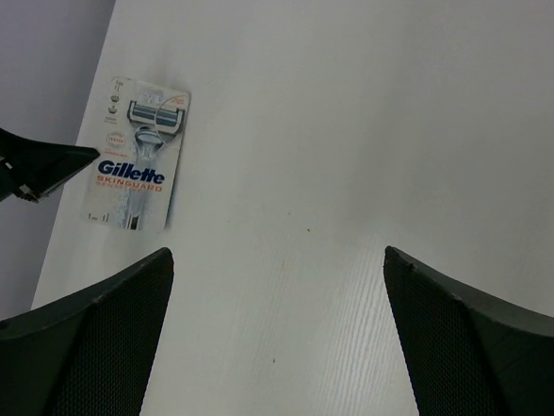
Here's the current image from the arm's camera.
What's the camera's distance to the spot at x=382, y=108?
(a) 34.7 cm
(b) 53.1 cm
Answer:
a
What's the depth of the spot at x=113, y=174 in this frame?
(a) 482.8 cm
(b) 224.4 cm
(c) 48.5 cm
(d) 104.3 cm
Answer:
c
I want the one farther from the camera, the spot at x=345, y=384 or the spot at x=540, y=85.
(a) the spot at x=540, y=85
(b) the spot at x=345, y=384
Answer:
b
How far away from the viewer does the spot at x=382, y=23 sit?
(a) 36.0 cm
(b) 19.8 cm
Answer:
a
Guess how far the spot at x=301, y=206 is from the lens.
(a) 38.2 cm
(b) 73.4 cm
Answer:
a
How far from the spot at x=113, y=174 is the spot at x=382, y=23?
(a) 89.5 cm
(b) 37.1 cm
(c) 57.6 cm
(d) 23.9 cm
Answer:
b
